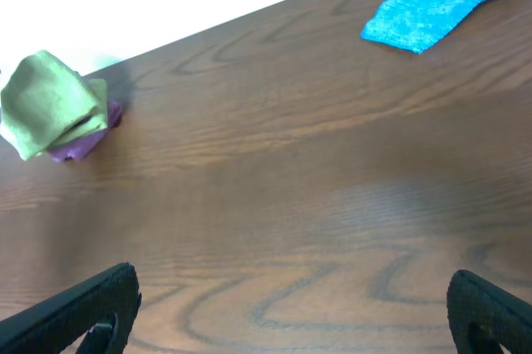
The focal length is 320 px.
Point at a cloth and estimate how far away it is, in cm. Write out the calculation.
Location: (53, 109)
Opposite edges: (31, 55), (65, 141)
Size in the image = √((65 − 31)² + (141 − 55)²) = 92 px
Real size ≈ 15.7 cm
Distance from the camera = focal length × real size / size in the image = 320 × 15.7 / 92 = 54.6 cm
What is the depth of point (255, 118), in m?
0.499
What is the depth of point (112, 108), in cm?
61.5
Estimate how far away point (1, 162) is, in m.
0.695
